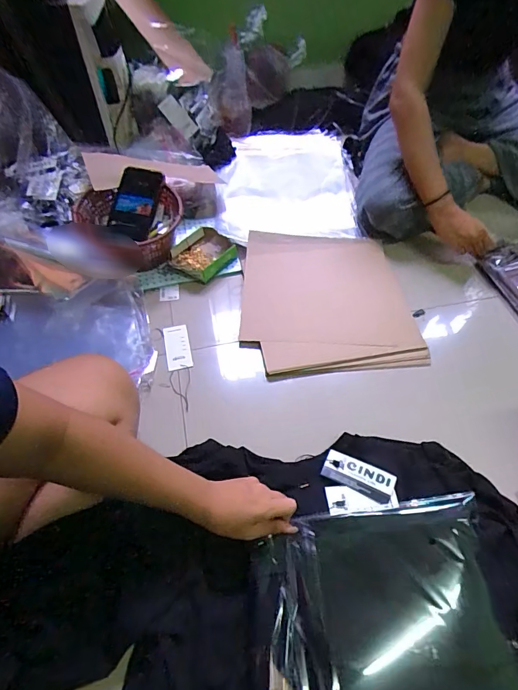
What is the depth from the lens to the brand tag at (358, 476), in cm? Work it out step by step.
Edges: (324, 460), (394, 493)
Actual size parallel to the image plane: about 10.0 cm
Size in the image = sqrt((394 - 324)^2 + (493 - 460)^2) = 77 px
Focal length: about 400 px
Depth = focal length * actual size / size in the image = 400 * 10.0 / 77 = 51.9 cm
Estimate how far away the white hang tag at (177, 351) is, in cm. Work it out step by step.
Edges: (174, 326), (181, 369)
Actual size parallel to the image plane: about 7.3 cm
Size in the image = sqrt((181 - 174)^2 + (369 - 326)^2) = 44 px
Depth = focal length * actual size / size in the image = 400 * 7.3 / 44 = 66.4 cm
